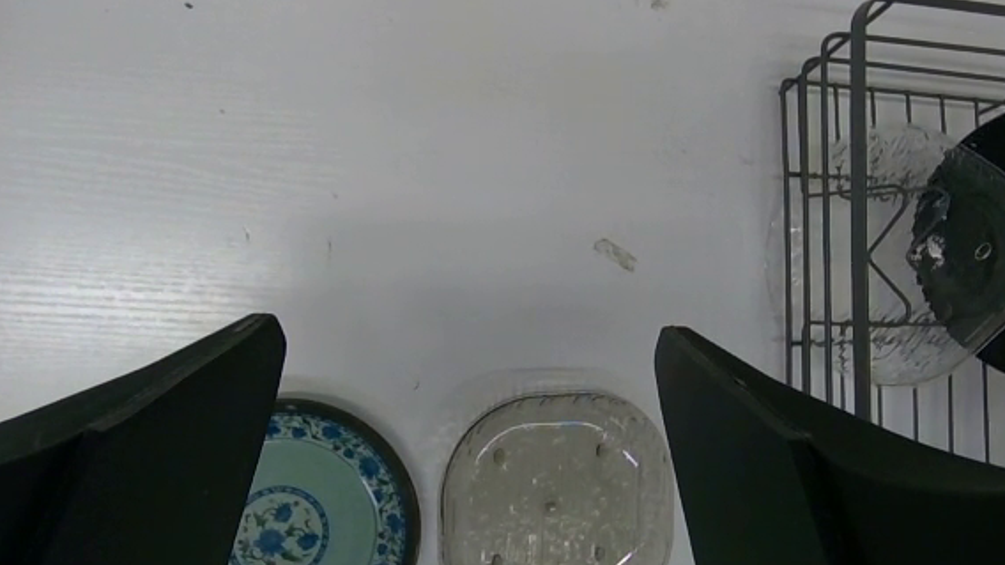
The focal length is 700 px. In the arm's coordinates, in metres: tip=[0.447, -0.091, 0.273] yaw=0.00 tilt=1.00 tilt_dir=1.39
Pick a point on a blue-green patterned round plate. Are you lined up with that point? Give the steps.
Blue-green patterned round plate: at (326, 542)
Going straight down, the gripper lands at: (362, 325)
Gap right in the picture ≈ -0.017 m
Gap up in the picture ≈ -0.119 m
Picture right, in the arm's axes = (cos(yaw), sin(yaw)) = (cos(0.00), sin(0.00)) = (1.000, 0.000)
Picture up, in the arm's axes = (-sin(yaw), cos(yaw)) = (0.000, 1.000)
Move = gap right * picture right + gap up * picture up = -0.017 * (1.000, 0.000) + (-0.119) * (0.000, 1.000) = (-0.017, -0.119) m
Target = tip + move = (0.447, -0.091) + (-0.017, -0.119) = (0.430, -0.210) m
Length of the move = sqrt((-0.017)^2 + (-0.119)^2) = 0.120 m
Lined up (within 0.02 m)? 0.120 >= 0.02, so no
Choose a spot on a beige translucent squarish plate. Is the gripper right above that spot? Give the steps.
Beige translucent squarish plate: at (558, 505)
Going straight down, the gripper lands at: (362, 325)
Gap right in the picture ≈ 0.119 m
Gap up in the picture ≈ -0.108 m
Picture right, in the arm's axes = (cos(yaw), sin(yaw)) = (cos(0.00), sin(0.00)) = (1.000, 0.000)
Picture up, in the arm's axes = (-sin(yaw), cos(yaw)) = (0.000, 1.000)
Move = gap right * picture right + gap up * picture up = 0.119 * (1.000, 0.000) + (-0.108) * (0.000, 1.000) = (0.119, -0.108) m
Target = tip + move = (0.447, -0.091) + (0.119, -0.108) = (0.566, -0.199) m
Length of the move = sqrt(0.119^2 + (-0.108)^2) = 0.161 m
Lined up (within 0.02 m)? 0.161 >= 0.02, so no
